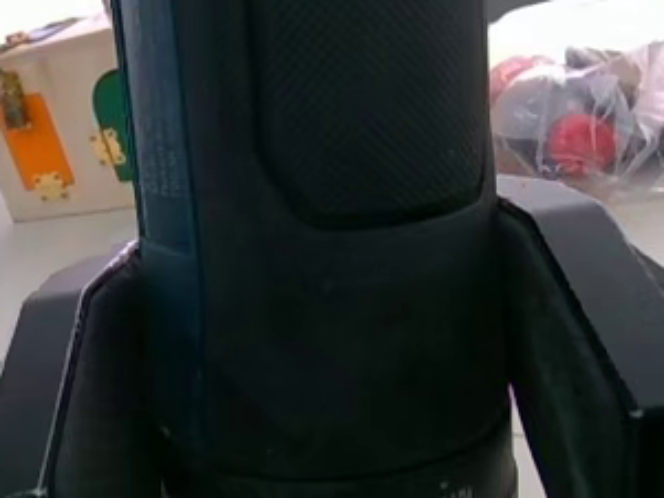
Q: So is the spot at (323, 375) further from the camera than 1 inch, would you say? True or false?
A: true
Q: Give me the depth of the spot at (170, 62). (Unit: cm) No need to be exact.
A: 7 centimeters, roughly.
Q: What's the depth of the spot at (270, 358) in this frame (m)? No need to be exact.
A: Looks like 0.08 meters.
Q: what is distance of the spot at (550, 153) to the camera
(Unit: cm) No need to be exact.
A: That's 47 centimeters.
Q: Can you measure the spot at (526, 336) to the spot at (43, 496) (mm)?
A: They're about 44 millimeters apart.
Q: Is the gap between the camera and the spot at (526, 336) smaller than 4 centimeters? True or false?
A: false
